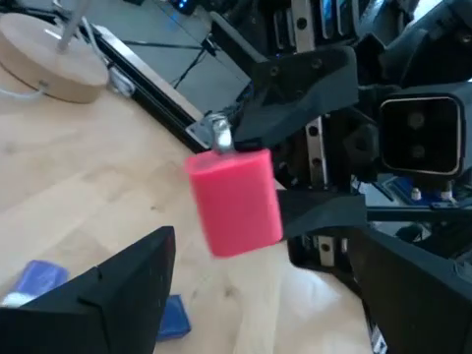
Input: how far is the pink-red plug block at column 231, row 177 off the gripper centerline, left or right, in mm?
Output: 10 mm to the left
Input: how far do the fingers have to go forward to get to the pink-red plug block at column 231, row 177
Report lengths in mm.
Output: About 20 mm
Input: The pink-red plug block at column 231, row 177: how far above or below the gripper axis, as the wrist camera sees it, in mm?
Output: 14 mm up
